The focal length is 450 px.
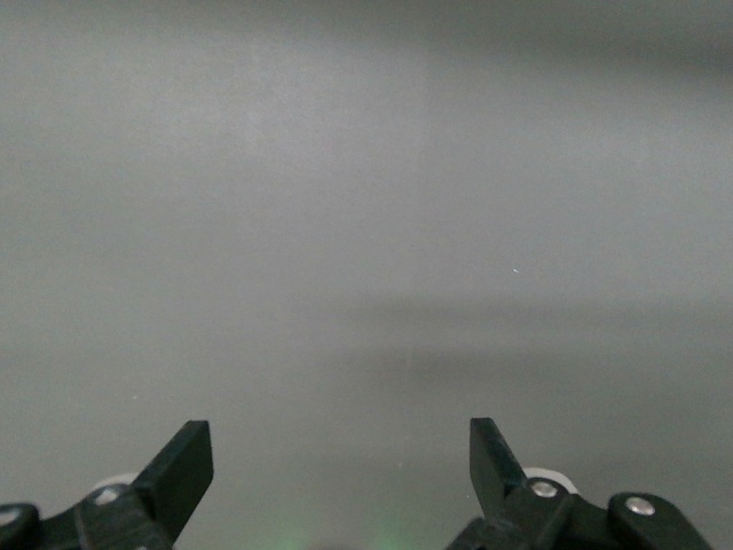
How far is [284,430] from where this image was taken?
0.626 metres

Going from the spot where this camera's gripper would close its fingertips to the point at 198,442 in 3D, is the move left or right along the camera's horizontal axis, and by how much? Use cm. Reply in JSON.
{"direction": "left", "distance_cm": 4.4}

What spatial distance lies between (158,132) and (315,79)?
20.3cm

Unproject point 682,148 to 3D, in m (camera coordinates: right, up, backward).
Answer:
(0.401, 0.169, -0.566)

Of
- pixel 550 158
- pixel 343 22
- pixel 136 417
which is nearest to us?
pixel 343 22

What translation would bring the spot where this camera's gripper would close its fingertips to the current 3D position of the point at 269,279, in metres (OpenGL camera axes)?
(-0.121, 0.063, -0.418)

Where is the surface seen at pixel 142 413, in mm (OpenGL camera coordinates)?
(-317, -185, -614)

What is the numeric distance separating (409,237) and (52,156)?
0.456m

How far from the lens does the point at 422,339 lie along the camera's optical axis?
23.82 inches

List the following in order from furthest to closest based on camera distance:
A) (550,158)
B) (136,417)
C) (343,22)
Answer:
(136,417)
(550,158)
(343,22)

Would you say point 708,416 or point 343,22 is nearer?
point 343,22

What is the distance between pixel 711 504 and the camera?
2.207 ft

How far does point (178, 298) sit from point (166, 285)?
0.86 inches

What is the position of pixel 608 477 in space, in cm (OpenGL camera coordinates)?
(35.6, -29.4, -65.7)

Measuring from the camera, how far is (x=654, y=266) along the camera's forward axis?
1.952 ft

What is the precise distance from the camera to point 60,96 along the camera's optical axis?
530 millimetres

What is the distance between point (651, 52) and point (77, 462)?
3.077 ft

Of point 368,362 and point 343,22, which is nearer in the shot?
point 343,22

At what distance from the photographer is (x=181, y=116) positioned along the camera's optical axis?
21.23 inches

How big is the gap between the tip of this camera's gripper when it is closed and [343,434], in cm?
49.2

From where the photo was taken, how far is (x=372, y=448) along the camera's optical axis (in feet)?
2.083

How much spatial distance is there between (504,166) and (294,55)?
0.292 metres

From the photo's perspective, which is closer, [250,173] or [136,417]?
[250,173]

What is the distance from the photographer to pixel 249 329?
595mm

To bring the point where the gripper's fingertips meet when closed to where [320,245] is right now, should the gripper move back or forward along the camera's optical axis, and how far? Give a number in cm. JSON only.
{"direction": "forward", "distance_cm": 41.2}

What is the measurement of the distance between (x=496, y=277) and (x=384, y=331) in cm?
16.6

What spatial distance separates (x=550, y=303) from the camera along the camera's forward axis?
601mm
